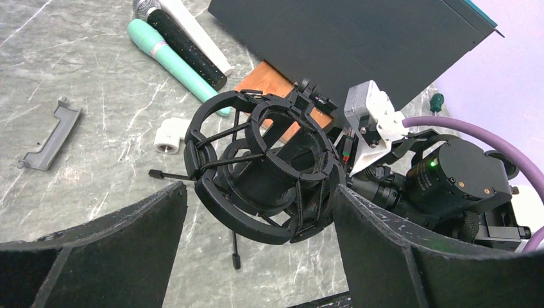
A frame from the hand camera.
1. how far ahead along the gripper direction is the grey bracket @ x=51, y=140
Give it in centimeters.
Still 18 centimeters.
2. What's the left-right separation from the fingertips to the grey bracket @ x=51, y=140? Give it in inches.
12 inches to the left, roughly.
